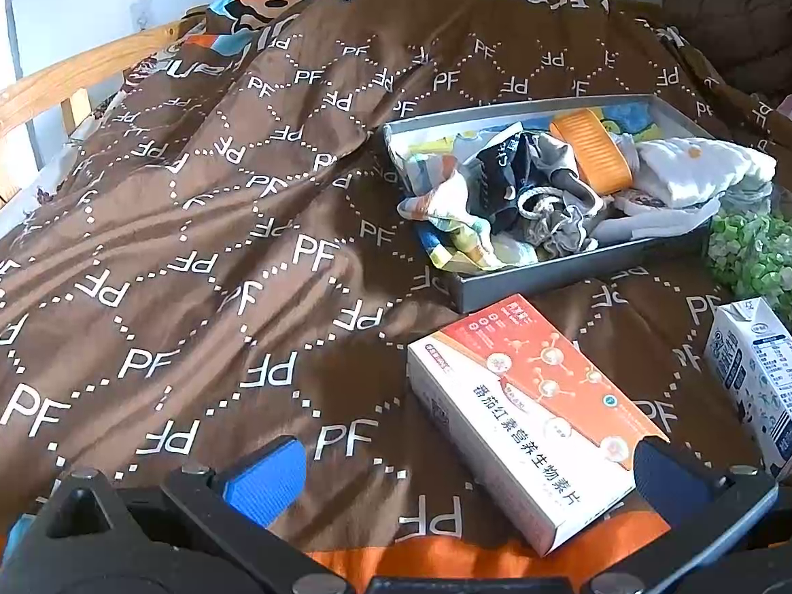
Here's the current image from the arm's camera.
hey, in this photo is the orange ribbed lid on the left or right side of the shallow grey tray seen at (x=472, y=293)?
right
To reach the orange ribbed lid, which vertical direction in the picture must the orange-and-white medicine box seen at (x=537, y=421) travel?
up
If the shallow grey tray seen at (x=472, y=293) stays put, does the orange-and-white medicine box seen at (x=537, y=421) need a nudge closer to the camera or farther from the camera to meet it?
farther
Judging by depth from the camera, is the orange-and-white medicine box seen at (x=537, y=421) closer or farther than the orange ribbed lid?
closer
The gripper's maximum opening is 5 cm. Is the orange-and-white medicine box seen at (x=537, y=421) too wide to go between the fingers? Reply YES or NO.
YES
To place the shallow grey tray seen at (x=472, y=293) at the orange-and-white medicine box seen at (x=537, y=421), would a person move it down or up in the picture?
down
